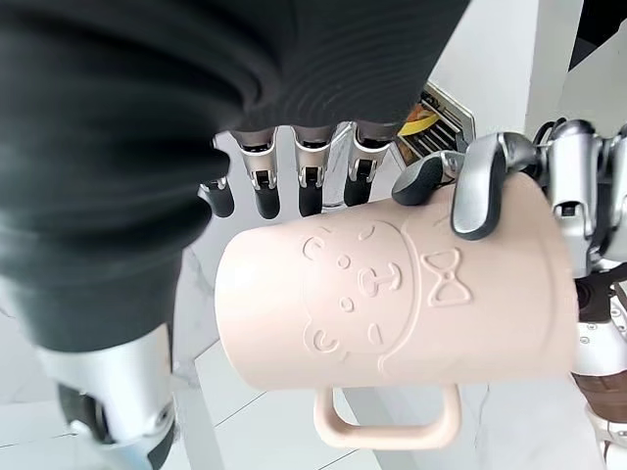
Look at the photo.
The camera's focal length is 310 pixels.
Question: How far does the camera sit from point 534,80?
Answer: Somewhere near 31.6 centimetres.

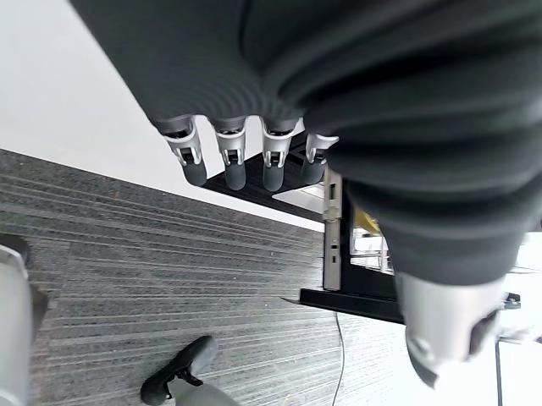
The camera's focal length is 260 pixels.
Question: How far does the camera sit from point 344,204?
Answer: Somewhere near 37.0 centimetres.

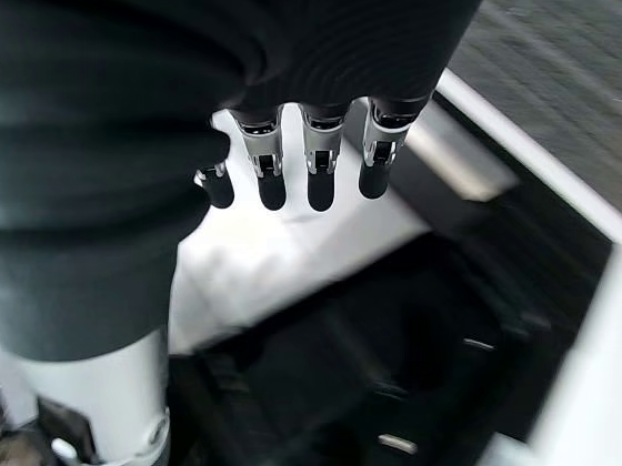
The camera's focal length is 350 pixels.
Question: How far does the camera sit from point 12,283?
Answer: Somewhere near 4.7 centimetres.

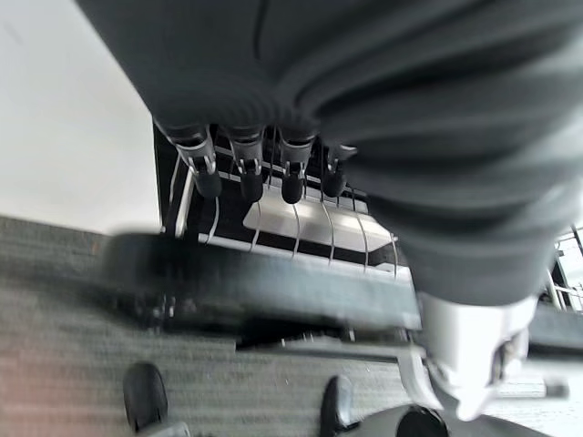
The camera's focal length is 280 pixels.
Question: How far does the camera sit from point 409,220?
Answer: Somewhere near 6.9 centimetres.

